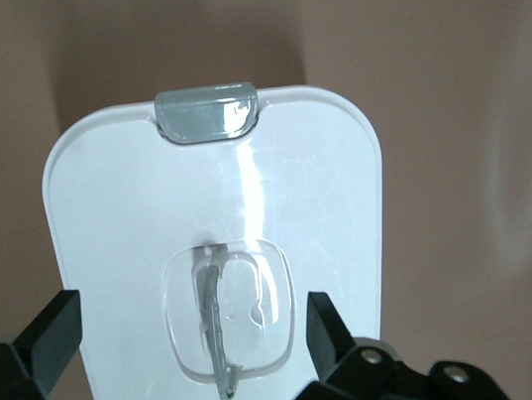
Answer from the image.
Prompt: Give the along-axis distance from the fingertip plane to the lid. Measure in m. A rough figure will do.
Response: About 0.11 m along the axis.

